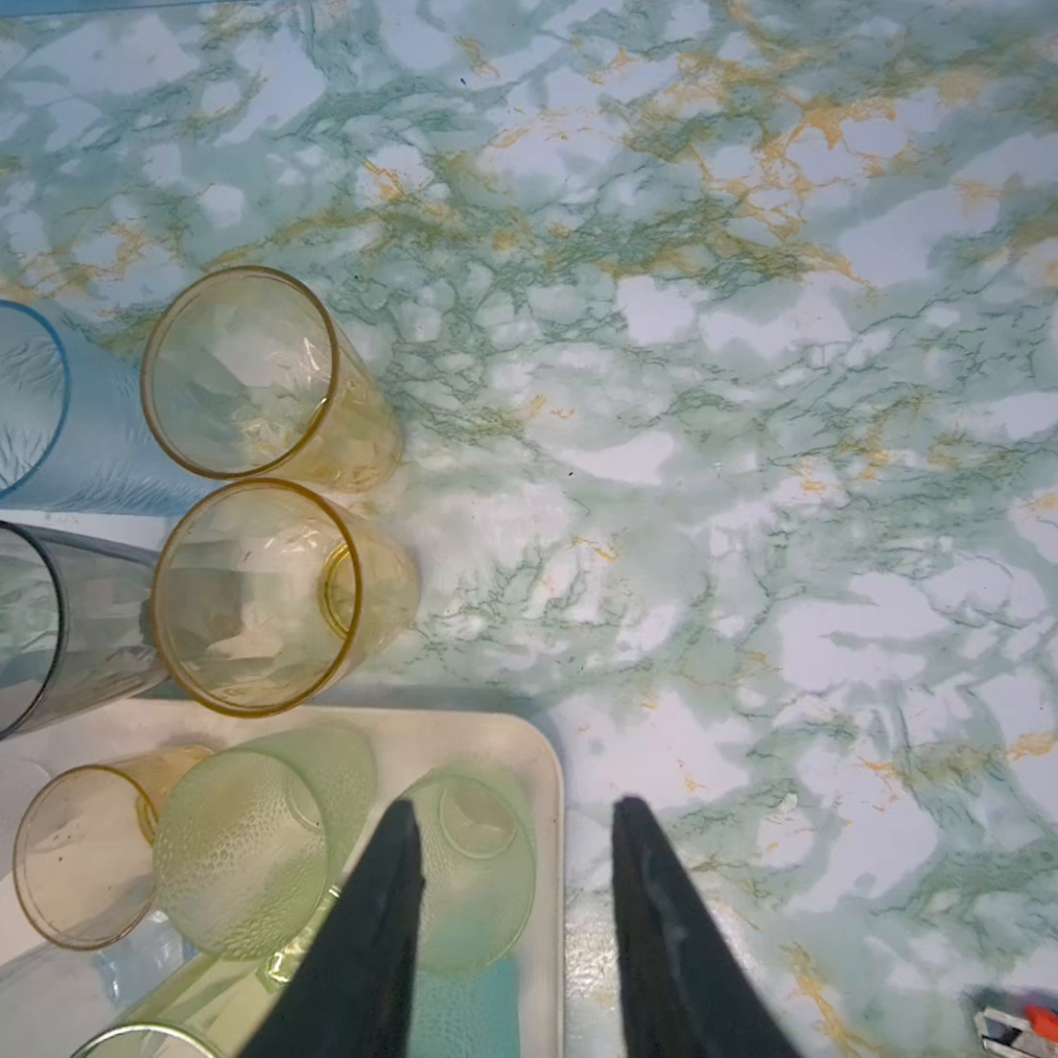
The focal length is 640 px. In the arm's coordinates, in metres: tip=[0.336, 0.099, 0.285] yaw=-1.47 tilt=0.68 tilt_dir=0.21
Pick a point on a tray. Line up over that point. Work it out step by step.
Tray: pixel (419, 740)
Going straight down, the gripper lands at: (547, 668)
Offset right in the picture: about -0.071 m
Offset up in the picture: about -0.036 m
Picture right, in the arm's axes = (cos(yaw), sin(yaw)) = (cos(-1.47), sin(-1.47)) = (0.101, -0.995)
Picture up, in the arm's axes = (-sin(yaw), cos(yaw)) = (0.995, 0.101)
Move = offset right * picture right + offset up * picture up = -0.071 * (0.101, -0.995) + (-0.036) * (0.995, 0.101) = (-0.043, 0.067) m
Goal = tip + move = (0.336, 0.099) + (-0.043, 0.067) = (0.293, 0.166) m
Distance to move = sqrt((-0.043)^2 + 0.067^2) = 0.080 m
Lined up before moving (within 0.02 m)? 0.080 >= 0.02, so no
